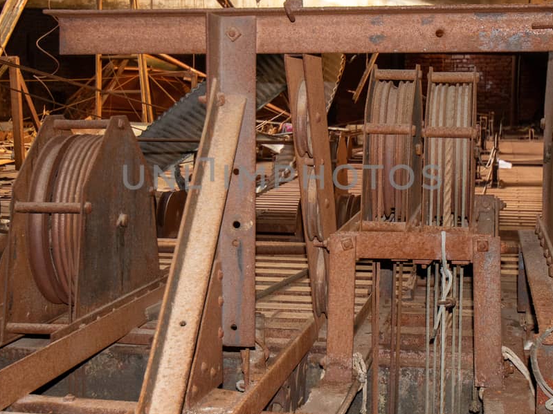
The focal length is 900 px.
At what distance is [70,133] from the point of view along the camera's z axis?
5.25 metres

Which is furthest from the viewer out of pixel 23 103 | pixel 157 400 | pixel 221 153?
pixel 23 103

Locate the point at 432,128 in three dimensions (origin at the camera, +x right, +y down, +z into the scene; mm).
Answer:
(794, -398, 4532)

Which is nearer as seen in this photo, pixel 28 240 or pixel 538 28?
pixel 538 28

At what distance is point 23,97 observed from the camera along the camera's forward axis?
1641 centimetres

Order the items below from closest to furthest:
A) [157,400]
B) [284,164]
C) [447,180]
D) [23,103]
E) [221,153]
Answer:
[157,400] → [221,153] → [447,180] → [284,164] → [23,103]

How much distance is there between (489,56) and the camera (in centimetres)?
2158

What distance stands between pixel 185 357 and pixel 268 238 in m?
5.23

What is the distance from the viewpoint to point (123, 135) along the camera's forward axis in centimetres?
510

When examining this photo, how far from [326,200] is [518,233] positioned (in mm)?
2250

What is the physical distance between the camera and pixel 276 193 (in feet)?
37.8

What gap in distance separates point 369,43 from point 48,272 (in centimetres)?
211

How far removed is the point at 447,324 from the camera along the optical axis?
17.9 ft

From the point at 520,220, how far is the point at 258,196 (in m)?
3.26

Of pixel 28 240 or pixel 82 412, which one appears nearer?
pixel 82 412

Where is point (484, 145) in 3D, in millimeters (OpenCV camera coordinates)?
(3629, -1075, 15560)

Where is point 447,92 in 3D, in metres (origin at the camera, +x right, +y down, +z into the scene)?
(0.91, -0.61, 4.72)

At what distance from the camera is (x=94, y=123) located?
4.96 m

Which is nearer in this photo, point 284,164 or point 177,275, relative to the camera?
point 177,275

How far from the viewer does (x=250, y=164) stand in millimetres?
3885

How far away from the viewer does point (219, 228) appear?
3358mm

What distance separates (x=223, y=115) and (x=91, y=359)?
237 cm

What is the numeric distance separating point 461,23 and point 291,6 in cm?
77
